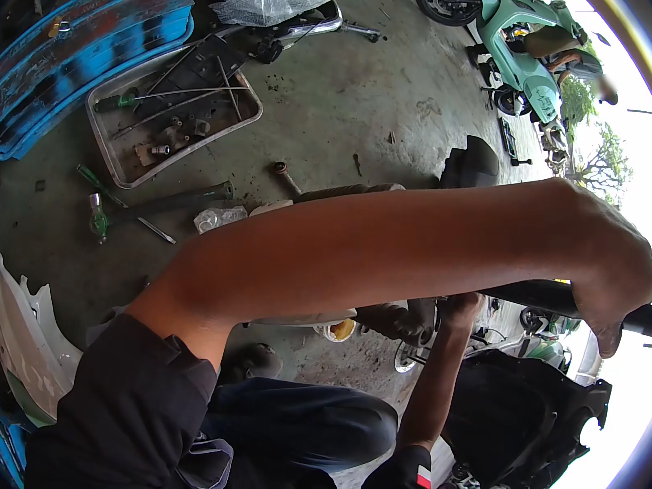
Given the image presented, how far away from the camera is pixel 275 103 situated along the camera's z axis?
606mm

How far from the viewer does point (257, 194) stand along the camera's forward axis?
0.606 meters

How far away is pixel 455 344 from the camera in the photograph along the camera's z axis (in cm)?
32.1

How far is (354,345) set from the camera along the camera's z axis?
0.843 m

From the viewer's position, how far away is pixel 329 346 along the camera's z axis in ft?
2.565

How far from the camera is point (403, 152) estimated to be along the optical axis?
3.044 ft

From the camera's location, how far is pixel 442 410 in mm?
325

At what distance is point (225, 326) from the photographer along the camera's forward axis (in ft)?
0.495

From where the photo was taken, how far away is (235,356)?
57.5 centimetres
